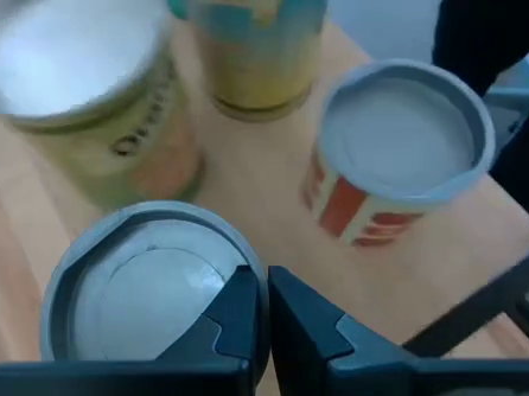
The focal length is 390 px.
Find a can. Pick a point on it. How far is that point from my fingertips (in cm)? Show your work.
Where the fingertips would meet: at (261, 284), depth ≈ 11.0 cm
Can: at (402, 154), depth ≈ 14.5 cm
Forward = object depth − fingertip depth = 14.5 − 11.0 = 3.5 cm
Right of the fingertips ≈ 5.7 cm
Down from the fingertips ≈ -4.3 cm
Distance = √(forward² + right² + down²) = √(3.5² + 5.7² + (-4.3)²) = 8.0 cm
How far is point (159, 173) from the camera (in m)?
0.161
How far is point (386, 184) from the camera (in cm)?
13.9
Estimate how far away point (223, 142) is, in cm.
21.2
